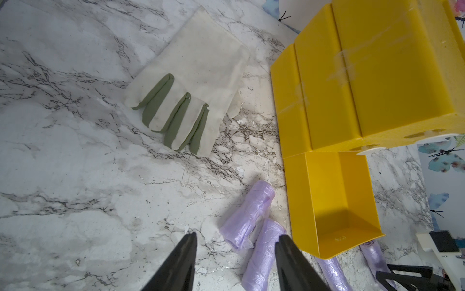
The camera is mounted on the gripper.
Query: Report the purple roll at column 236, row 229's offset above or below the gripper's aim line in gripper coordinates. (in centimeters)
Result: down by 12 cm
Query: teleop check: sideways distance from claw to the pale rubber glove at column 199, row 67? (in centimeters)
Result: left by 6 cm
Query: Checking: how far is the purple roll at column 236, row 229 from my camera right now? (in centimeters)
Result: around 23 cm
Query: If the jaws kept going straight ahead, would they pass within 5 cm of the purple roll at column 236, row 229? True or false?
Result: false
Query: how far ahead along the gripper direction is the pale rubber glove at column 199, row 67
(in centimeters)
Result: around 26 cm
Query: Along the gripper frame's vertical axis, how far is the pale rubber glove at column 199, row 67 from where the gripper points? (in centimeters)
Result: up by 8 cm
